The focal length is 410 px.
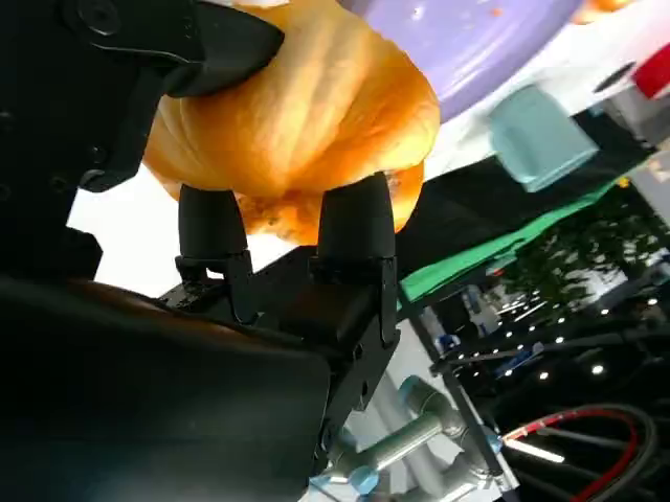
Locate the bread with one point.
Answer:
[304,116]

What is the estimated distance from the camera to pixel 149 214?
29.3 centimetres

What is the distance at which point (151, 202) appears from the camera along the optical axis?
0.281 metres
